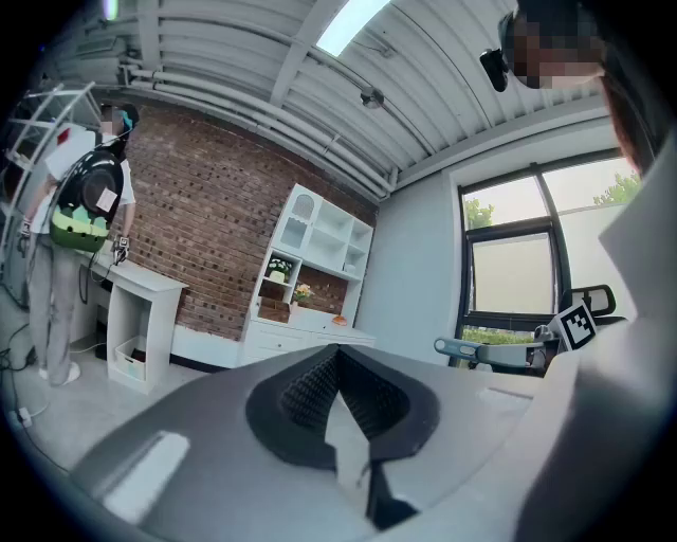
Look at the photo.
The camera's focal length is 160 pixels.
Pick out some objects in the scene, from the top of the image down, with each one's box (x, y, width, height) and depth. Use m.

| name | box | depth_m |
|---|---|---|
| potted plant | [266, 256, 27, 28] | 1.314 |
| potted plant | [293, 284, 20, 22] | 1.388 |

